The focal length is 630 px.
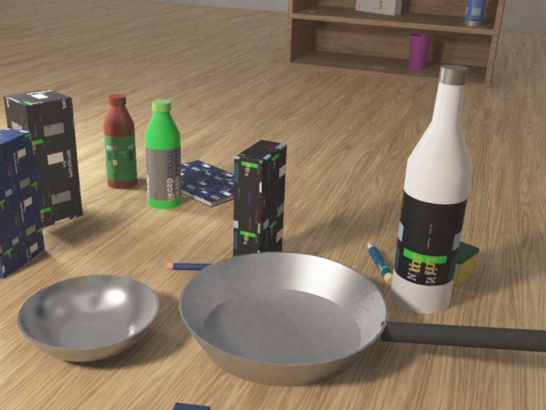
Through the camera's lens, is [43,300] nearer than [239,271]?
Yes

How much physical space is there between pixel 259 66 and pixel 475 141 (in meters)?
0.924

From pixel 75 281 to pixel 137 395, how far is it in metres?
0.189

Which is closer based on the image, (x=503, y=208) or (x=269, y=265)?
(x=269, y=265)

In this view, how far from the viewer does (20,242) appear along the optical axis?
0.859m

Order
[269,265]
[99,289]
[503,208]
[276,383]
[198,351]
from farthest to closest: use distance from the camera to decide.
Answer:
[503,208]
[269,265]
[99,289]
[198,351]
[276,383]

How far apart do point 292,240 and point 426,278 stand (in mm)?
252

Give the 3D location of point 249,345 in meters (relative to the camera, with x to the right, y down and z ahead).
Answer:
(-0.027, 0.159, 0.718)

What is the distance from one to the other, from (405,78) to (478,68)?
0.323m

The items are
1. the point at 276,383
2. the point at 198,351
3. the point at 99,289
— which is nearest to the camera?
the point at 276,383

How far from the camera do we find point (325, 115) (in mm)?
1628

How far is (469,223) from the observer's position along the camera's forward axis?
1.054 meters

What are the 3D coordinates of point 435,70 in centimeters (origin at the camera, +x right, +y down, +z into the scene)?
(54.8, -45.6, 214.6)

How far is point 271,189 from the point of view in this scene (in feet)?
2.741

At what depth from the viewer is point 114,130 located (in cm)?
109.0

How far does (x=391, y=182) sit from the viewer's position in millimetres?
1211

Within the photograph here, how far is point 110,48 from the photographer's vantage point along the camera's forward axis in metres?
2.370

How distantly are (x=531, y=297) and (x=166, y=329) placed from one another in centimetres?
47.9

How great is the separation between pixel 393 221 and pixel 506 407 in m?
0.445

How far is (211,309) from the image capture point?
0.779m

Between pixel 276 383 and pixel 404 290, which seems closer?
pixel 276 383

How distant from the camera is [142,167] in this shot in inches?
48.66

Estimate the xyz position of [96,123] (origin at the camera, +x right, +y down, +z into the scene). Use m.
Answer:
(-0.416, -0.192, 1.495)
